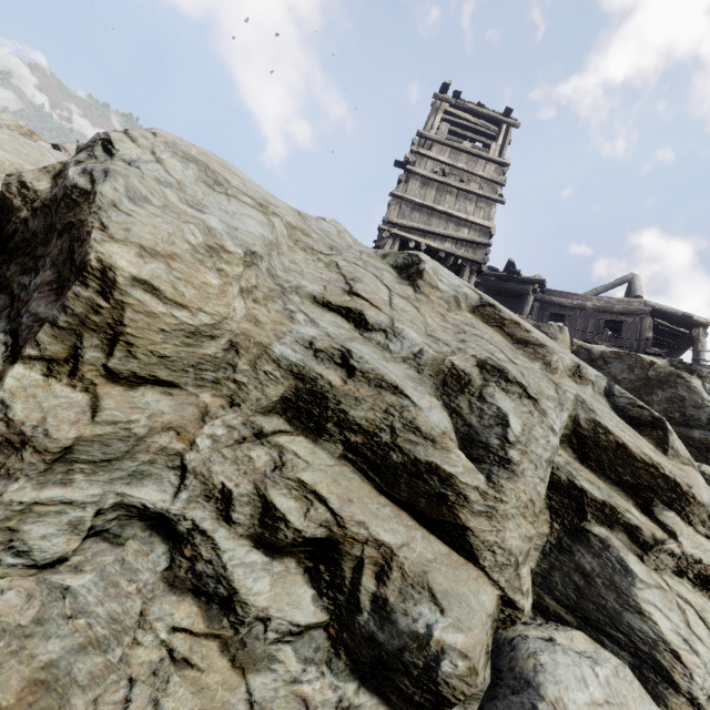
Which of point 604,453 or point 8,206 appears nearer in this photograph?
point 8,206

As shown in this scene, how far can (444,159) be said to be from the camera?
12.3 meters

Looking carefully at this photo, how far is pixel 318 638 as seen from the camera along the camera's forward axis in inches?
89.0

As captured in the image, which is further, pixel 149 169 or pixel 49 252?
pixel 149 169

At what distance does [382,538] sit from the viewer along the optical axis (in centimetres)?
246

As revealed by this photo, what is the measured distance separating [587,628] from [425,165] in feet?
42.4

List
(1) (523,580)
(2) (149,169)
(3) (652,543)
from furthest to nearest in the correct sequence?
(3) (652,543) > (1) (523,580) > (2) (149,169)

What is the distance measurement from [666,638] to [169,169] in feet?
18.3

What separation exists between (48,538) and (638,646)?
4.36 meters

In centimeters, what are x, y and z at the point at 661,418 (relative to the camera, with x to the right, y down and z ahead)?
(342, 71, 396)

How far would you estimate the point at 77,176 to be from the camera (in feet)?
7.39

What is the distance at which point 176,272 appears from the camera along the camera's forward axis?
2.13 meters

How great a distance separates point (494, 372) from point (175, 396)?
8.54ft

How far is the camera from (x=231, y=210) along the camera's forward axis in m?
3.04

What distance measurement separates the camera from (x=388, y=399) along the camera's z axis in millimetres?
2725

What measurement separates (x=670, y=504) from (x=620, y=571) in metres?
0.98

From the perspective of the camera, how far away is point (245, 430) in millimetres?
2562

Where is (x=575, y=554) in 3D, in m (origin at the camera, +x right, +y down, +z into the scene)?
(2.13, 1.92, 3.43)

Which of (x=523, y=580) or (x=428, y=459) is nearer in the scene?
(x=428, y=459)

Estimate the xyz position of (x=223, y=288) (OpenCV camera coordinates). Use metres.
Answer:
(-0.92, -0.46, 2.49)

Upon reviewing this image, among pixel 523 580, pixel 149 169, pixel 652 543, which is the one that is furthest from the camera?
pixel 652 543

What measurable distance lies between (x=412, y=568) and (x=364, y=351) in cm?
162

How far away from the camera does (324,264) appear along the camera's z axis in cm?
385
